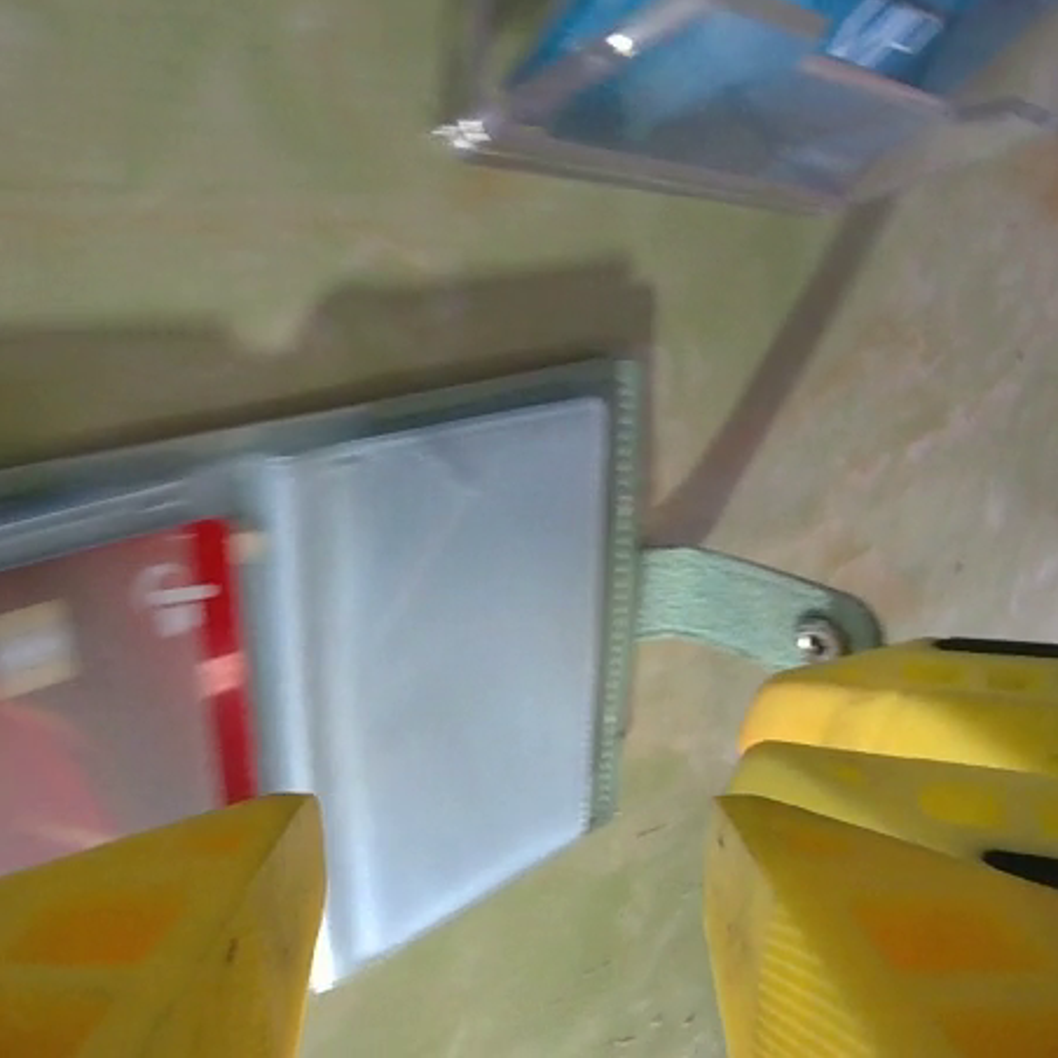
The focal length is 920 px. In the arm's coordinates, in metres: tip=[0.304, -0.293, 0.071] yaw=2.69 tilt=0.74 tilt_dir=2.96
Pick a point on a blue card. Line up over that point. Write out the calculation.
Blue card: pixel (759, 15)
Going straight down, the gripper lands at: (291, 624)
Gap right in the image ~ 0.049 m
Gap up in the image ~ 0.078 m
Image right, in the arm's axes = (cos(yaw), sin(yaw)) = (cos(2.69), sin(2.69)) = (-0.900, 0.436)
Image up, in the arm's axes = (-sin(yaw), cos(yaw)) = (-0.436, -0.900)
Move = gap right * image right + gap up * image up = 0.049 * (-0.900, 0.436) + 0.078 * (-0.436, -0.900) = (-0.078, -0.049) m
Goal = tip + move = (0.304, -0.293) + (-0.078, -0.049) = (0.226, -0.342) m
Length of the move = sqrt((-0.078)**2 + (-0.049)**2) = 0.092 m
Lined up already (within 0.02 m)? 0.092 >= 0.02, so no
